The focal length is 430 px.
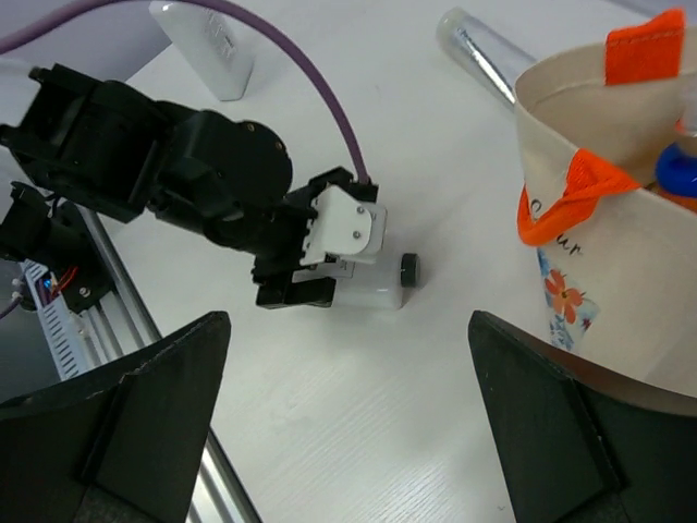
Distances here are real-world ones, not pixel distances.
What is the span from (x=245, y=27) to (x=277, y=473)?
2.266 feet

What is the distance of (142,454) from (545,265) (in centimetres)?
30.5

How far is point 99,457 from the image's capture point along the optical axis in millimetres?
74

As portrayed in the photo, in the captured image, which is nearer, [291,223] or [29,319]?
[291,223]

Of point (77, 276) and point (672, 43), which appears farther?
point (77, 276)

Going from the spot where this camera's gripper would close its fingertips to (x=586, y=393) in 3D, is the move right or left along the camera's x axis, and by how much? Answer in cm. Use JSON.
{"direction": "right", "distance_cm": 4.5}

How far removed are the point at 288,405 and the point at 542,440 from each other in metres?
0.388

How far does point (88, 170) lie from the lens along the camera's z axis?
0.851 ft

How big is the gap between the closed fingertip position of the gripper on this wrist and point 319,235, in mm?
187

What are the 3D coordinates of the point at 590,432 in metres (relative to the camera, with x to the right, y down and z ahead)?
(0.042, 0.030, 0.075)

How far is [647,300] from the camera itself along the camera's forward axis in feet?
0.850

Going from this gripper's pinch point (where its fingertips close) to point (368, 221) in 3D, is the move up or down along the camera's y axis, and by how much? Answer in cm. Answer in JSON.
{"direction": "up", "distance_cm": 5.1}

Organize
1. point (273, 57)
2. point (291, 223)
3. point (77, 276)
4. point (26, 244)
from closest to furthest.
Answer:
point (291, 223), point (26, 244), point (77, 276), point (273, 57)

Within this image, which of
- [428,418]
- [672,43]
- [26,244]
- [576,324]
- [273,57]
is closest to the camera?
[672,43]

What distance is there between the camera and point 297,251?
357 mm

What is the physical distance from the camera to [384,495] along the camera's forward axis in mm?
392

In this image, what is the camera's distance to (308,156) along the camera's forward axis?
1.880ft

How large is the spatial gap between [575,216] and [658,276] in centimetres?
6.5

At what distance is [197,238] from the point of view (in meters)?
0.572

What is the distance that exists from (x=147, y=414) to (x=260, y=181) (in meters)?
0.200

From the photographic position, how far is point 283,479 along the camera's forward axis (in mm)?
422

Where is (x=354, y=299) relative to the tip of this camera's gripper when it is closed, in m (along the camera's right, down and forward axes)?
(0.003, 0.015, 0.294)

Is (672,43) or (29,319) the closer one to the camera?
(672,43)

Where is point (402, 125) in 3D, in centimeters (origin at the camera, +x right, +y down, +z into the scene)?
(6.4, -18.1, 54.9)

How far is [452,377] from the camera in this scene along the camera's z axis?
41.6cm

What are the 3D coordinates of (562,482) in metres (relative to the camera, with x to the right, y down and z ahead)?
(0.043, 0.044, 0.086)

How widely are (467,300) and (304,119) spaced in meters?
0.346
